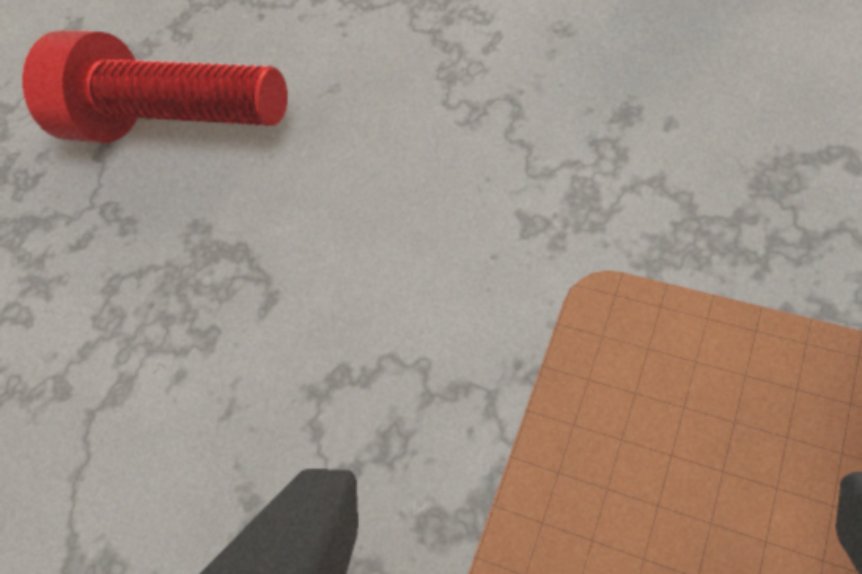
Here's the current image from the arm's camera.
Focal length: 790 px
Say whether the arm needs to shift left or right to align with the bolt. Left
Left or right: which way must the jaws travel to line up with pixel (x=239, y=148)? Left
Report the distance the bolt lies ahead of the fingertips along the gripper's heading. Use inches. 5.3 in
